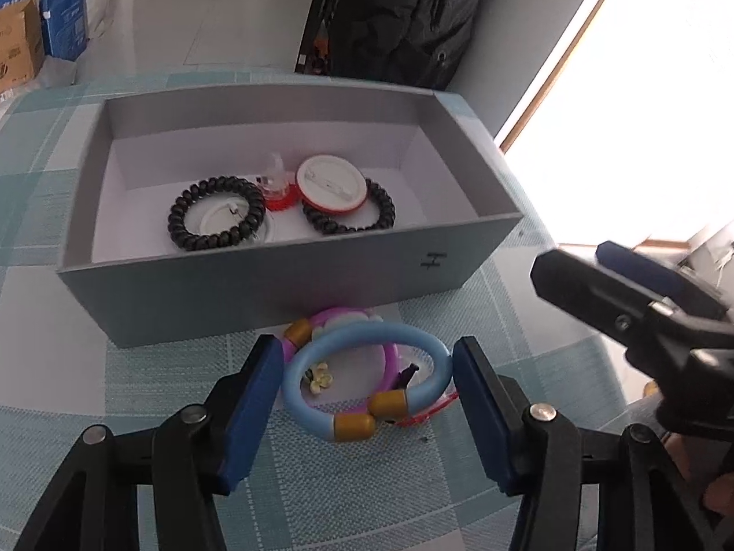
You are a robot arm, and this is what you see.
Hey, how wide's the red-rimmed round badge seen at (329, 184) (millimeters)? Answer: It measures about 42 millimeters.
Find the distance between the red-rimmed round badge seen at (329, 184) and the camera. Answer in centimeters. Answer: Estimated at 19.5 centimeters.
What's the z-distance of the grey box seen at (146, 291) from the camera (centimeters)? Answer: 9.9 centimeters, roughly.
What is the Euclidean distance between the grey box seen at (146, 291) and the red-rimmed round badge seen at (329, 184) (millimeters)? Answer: Roughly 120 millimeters.
